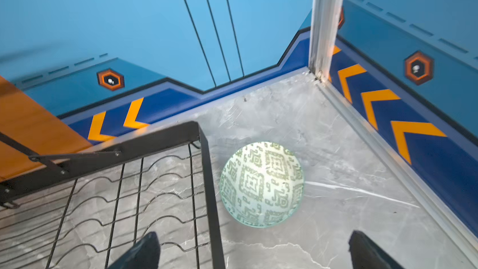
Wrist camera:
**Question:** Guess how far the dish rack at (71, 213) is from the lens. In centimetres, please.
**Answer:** About 32.9 centimetres from the camera.

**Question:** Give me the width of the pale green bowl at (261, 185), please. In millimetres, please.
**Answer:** Probably around 119 millimetres.

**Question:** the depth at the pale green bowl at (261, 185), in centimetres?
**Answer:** Its depth is about 31.4 centimetres.

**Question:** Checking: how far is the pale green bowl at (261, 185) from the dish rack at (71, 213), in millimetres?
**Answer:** Estimated: 330 millimetres.

